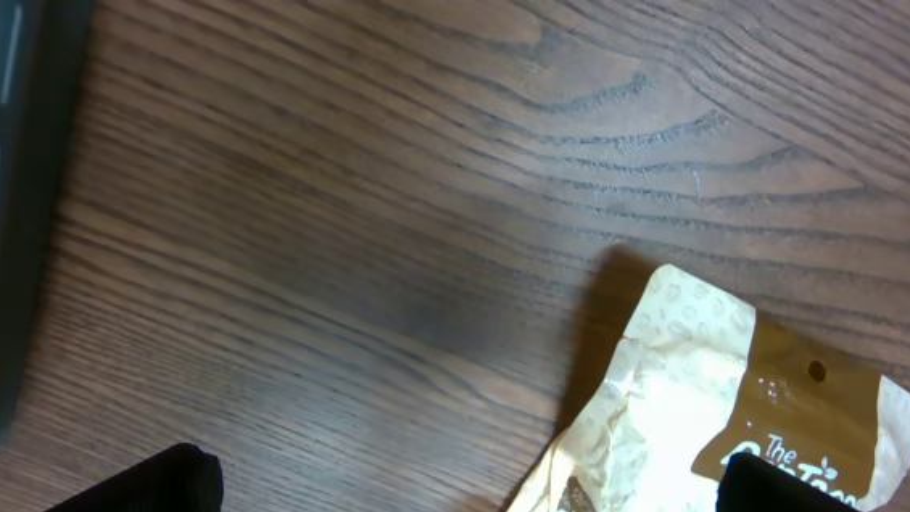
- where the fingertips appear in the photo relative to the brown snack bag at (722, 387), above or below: below
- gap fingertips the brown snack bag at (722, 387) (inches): 5
